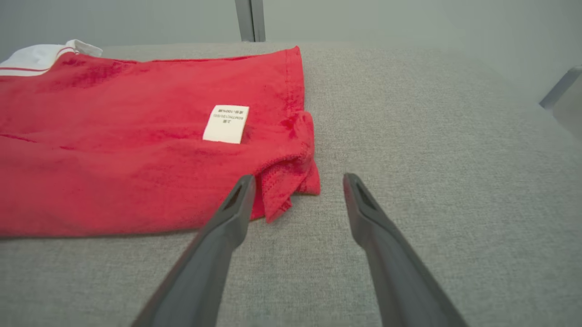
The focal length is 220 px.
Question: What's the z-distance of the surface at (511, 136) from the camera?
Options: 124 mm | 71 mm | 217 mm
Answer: 217 mm

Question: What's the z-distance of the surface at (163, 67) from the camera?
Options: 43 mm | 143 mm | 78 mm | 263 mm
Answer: 263 mm

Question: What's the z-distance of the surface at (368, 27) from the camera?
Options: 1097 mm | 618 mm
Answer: 618 mm

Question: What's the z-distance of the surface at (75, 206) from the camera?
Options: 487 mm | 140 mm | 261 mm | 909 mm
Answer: 140 mm

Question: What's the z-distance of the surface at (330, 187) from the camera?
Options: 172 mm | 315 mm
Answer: 172 mm

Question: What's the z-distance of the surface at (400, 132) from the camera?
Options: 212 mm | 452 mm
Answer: 212 mm

